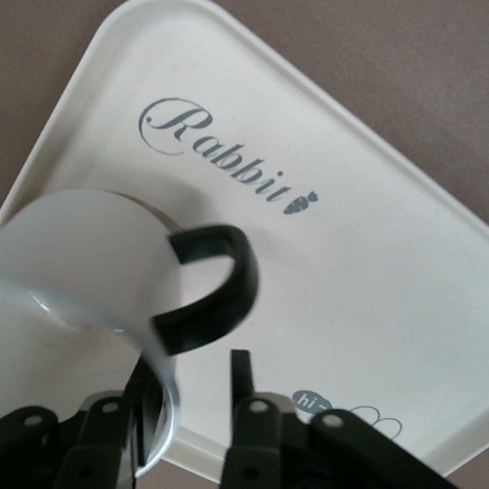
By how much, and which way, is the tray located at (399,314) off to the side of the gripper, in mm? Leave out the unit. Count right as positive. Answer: 106
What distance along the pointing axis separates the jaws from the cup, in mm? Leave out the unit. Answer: 52
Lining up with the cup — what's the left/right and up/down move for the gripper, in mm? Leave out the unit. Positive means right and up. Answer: [-78, 11]
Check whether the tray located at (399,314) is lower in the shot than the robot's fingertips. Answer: no
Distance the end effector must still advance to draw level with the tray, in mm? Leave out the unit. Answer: 67
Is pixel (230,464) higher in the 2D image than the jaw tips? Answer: no
